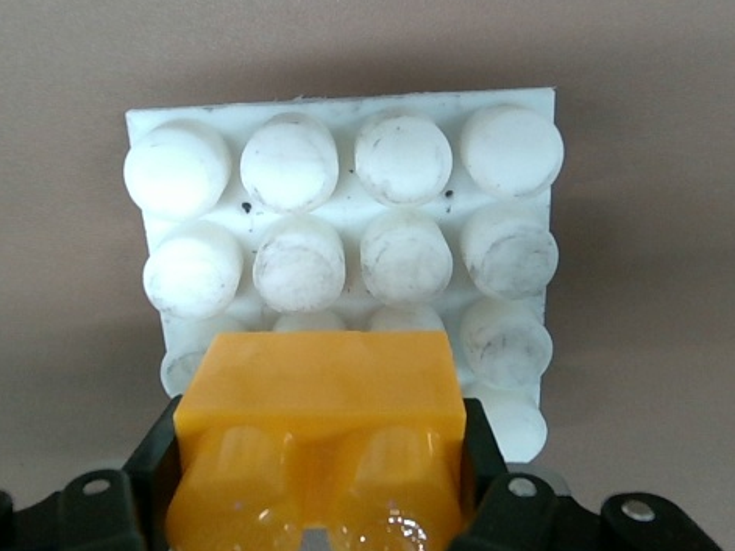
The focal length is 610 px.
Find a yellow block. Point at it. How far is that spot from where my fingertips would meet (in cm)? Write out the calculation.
Where the fingertips would meet: pixel (327, 425), depth ≈ 16.4 cm
Yellow block: pixel (331, 431), depth ≈ 12.5 cm
Ahead = object depth − fingertip depth = 12.5 − 16.4 = -3.9 cm
Right of the fingertips ≈ 0.3 cm
Down from the fingertips ≈ -1.4 cm
Distance = √(ahead² + right² + down²) = √((-3.9)² + 0.3² + (-1.4)²) = 4.2 cm
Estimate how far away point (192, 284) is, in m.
0.175
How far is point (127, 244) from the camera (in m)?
0.196
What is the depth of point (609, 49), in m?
0.185
